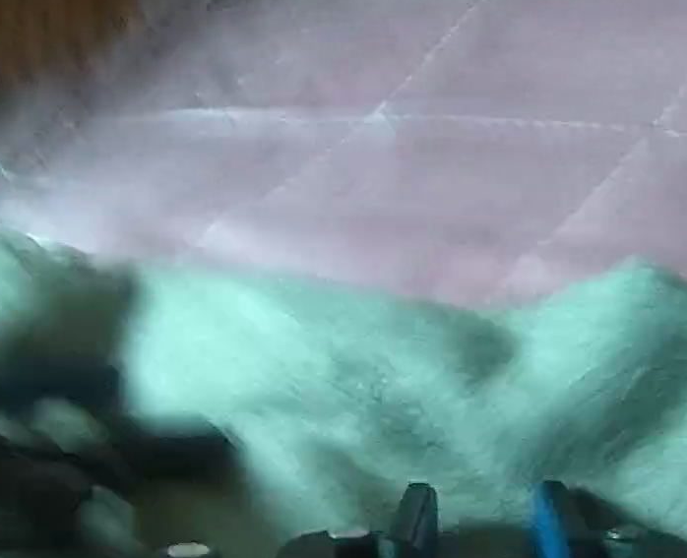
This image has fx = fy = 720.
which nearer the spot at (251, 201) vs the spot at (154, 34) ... The spot at (251, 201)
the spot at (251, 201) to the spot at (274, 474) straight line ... 20.6 centimeters
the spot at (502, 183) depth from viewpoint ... 28.8 centimeters
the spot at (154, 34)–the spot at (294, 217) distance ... 49.8 centimeters
